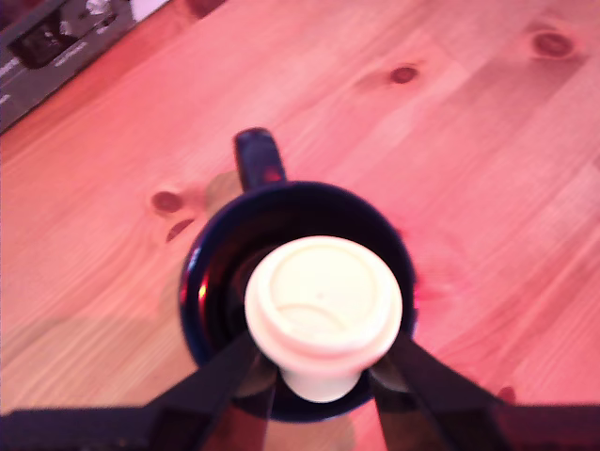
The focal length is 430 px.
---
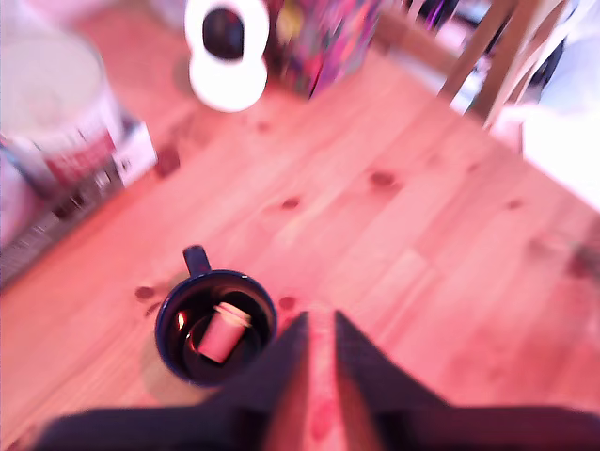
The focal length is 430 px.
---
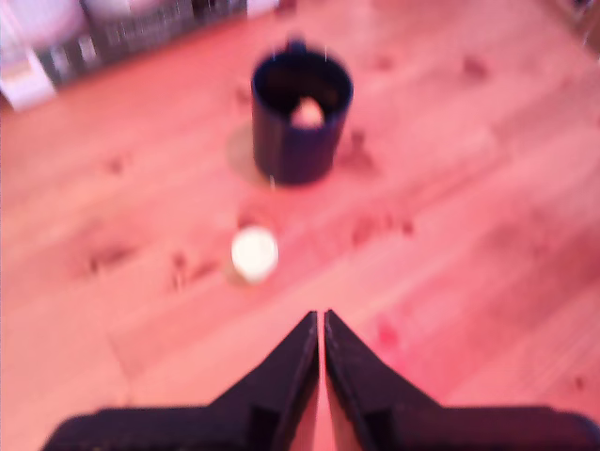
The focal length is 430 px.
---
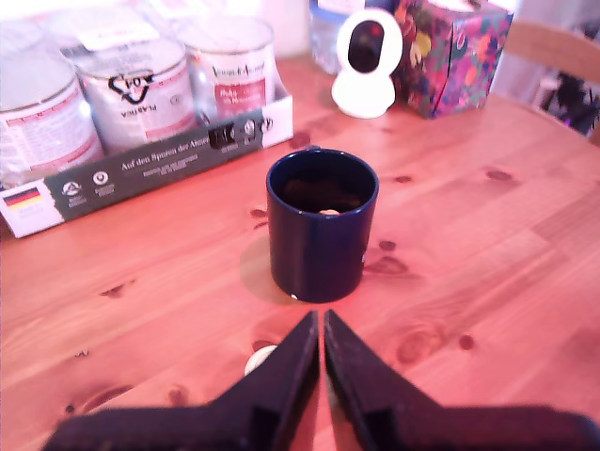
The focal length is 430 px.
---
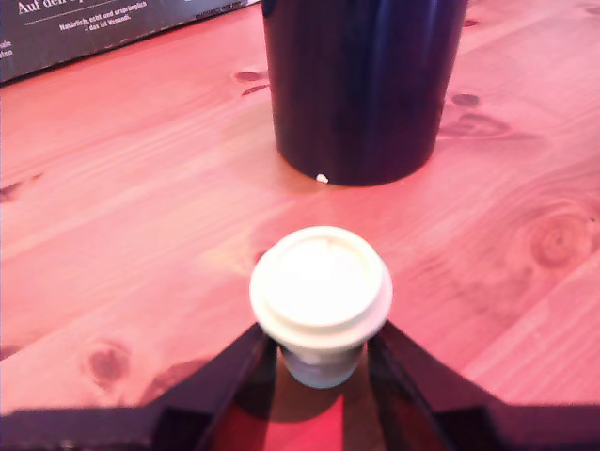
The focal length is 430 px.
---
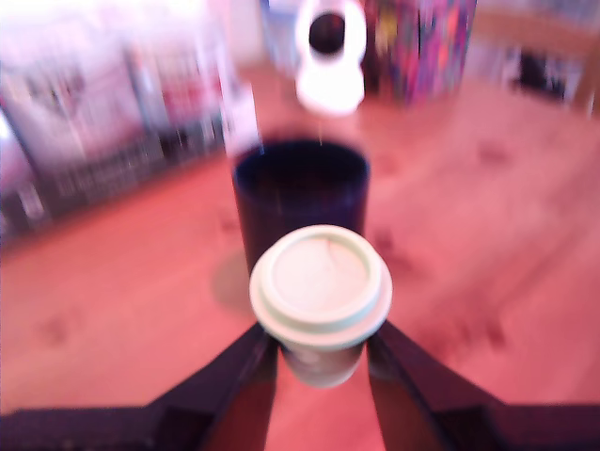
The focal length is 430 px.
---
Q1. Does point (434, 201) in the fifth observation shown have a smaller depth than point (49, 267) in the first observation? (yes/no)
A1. Yes.

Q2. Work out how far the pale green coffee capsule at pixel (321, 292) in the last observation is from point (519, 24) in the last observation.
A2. 752 millimetres.

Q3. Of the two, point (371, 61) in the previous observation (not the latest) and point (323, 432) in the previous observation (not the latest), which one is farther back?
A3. Point (371, 61) in the previous observation (not the latest).

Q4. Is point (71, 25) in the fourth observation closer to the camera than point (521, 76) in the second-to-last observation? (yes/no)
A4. No.

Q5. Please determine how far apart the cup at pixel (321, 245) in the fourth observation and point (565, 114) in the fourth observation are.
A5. 1085 millimetres.

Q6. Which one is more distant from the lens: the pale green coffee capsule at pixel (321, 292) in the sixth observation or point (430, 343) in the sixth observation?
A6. Point (430, 343) in the sixth observation.

